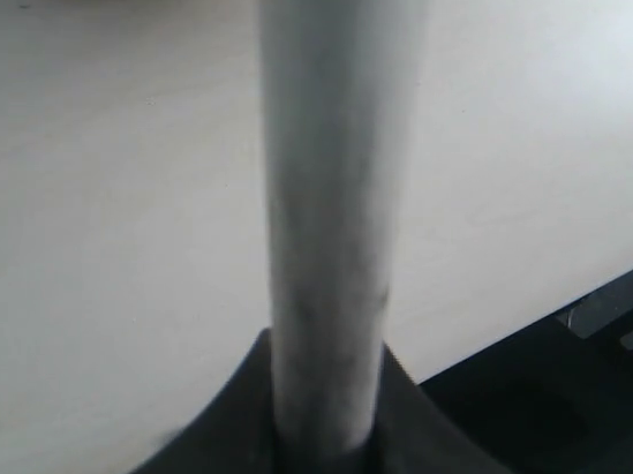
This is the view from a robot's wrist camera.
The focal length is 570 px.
(1) In this picture, how far from the camera is the spot at pixel 108,435 in centimeters? No need to be exact. Reply in plain English.
Solution: The spot at pixel 108,435 has a depth from the camera of 28 cm.
(2) For this photo, is the spot at pixel 618,322 or the spot at pixel 498,172 closer to the camera? Reply in plain English.
Solution: Comparing the spot at pixel 618,322 and the spot at pixel 498,172, the smaller distance from the camera belongs to the spot at pixel 498,172.
(3) Give me the range from the camera to the spot at pixel 121,332. Use centimeters. No need to be exact. Reply in plain English.
Solution: Looking through the camera, the spot at pixel 121,332 is about 27 cm away.
(4) Estimate how far from the lens the spot at pixel 115,266 is. Use centimeters. No need to be exact. Reply in plain English.
Solution: The camera is separated from the spot at pixel 115,266 by 27 cm.
(5) What distance separates the spot at pixel 258,408 from the camera in centimeters? No need to be exact. Reply in plain English.
Solution: From the lens, the spot at pixel 258,408 is about 8 cm away.
(6) Distance of the spot at pixel 504,263 from the lens in centimeters? No need to be exact. Reply in plain English.
Solution: The image puts the spot at pixel 504,263 at a depth of 33 cm.
